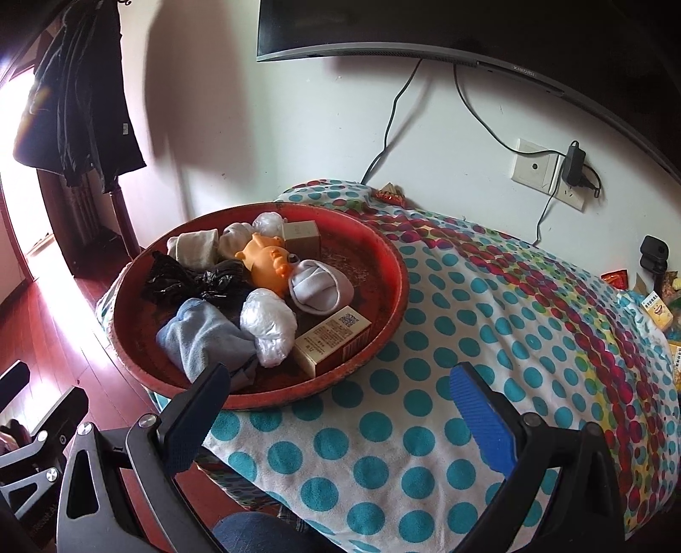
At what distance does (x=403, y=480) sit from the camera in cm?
14.0

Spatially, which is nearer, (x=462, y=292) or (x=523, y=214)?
(x=462, y=292)

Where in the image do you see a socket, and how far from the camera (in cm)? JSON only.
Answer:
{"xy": [536, 166], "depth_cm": 34.5}

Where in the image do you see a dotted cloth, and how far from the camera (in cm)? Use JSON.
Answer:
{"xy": [467, 340], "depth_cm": 24.3}

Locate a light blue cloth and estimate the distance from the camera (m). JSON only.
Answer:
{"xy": [204, 335], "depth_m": 0.173}

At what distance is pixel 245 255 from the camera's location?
0.275 meters

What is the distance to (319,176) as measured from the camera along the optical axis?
22.69 inches

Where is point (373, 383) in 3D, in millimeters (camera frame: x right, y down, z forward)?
(28, 78, 204)

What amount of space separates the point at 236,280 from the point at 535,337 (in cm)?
33.7

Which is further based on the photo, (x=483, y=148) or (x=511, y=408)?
(x=483, y=148)

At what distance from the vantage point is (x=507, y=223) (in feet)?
1.451

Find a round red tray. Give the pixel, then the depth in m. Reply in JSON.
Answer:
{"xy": [382, 263], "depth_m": 0.309}

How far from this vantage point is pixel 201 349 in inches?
6.41

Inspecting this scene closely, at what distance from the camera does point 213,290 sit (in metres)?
0.236

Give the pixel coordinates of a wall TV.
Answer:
[425,25]

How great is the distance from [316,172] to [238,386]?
529 millimetres

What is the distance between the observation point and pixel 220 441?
0.154 m

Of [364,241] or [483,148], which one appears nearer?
[364,241]

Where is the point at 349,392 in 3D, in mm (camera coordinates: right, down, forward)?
(8, 82, 197)

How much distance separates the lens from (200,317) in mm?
197

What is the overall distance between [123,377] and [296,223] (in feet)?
3.356

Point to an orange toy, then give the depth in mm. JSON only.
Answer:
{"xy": [268, 263], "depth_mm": 247}

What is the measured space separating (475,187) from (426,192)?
0.339ft
